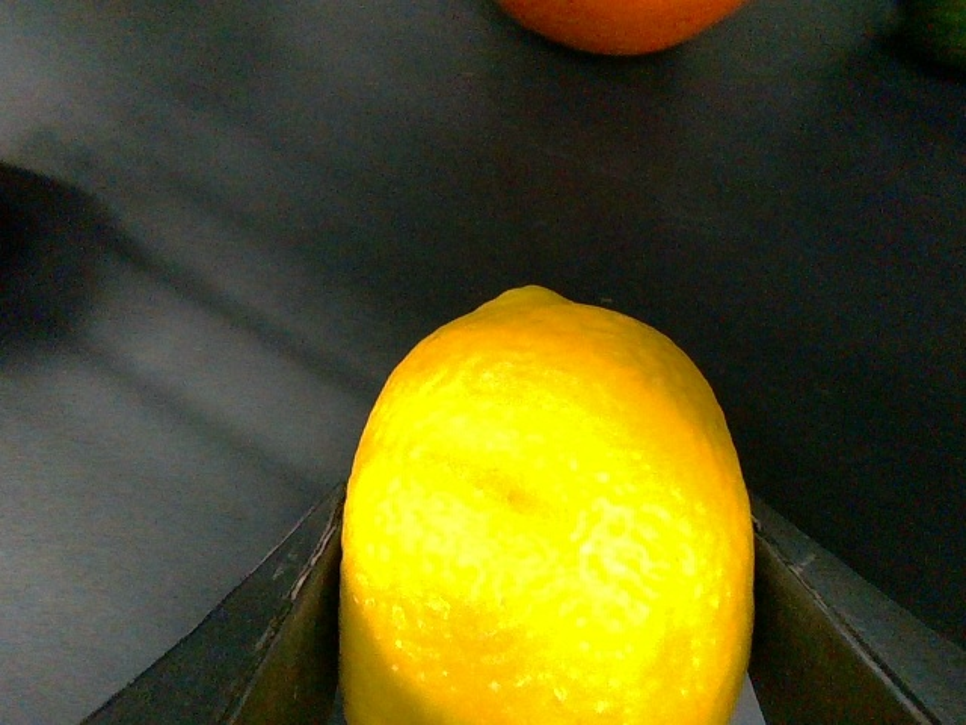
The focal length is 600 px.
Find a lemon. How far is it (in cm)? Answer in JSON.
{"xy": [547, 521], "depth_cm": 6.8}
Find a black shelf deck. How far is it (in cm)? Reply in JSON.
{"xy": [227, 227], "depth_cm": 16.5}
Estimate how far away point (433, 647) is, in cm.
6.7
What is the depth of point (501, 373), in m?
0.074
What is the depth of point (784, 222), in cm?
18.6
